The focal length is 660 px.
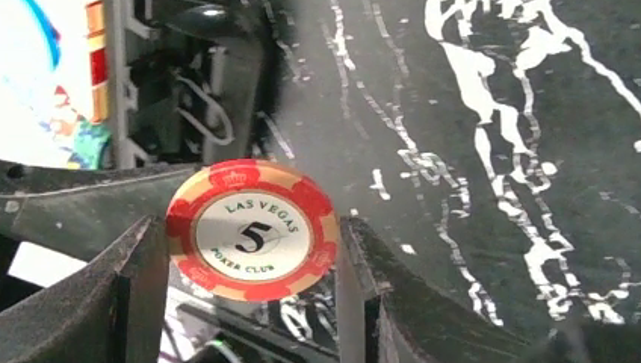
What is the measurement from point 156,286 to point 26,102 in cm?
36.0

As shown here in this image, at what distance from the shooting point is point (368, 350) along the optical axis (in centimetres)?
7.7

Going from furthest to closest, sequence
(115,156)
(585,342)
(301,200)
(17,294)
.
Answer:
(115,156), (17,294), (301,200), (585,342)

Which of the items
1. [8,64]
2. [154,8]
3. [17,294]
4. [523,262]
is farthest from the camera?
[8,64]

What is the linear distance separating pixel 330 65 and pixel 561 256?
0.411 ft

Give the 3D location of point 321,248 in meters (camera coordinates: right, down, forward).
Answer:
(0.000, 0.015, 0.149)

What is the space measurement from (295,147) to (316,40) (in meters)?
0.072

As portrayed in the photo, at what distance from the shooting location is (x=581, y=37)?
20.3 centimetres

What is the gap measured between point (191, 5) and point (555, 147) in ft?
0.551

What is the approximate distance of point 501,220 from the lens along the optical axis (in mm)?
265

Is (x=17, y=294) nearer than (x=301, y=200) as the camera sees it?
No

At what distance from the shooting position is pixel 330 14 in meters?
0.279

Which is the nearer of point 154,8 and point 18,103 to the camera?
point 154,8

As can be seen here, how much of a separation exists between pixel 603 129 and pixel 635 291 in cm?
6.2

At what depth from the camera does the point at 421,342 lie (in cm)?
7.6

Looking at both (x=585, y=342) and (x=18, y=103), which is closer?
(x=585, y=342)

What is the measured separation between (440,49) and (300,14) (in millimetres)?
77

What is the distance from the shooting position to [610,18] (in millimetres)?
193

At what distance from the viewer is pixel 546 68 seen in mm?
217

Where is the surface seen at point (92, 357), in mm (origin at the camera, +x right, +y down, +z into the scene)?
(-28, 22, 80)

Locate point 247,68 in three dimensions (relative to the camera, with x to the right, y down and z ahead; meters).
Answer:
(-0.036, -0.055, 0.315)

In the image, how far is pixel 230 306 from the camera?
1.719 ft

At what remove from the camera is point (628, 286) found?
0.236 m
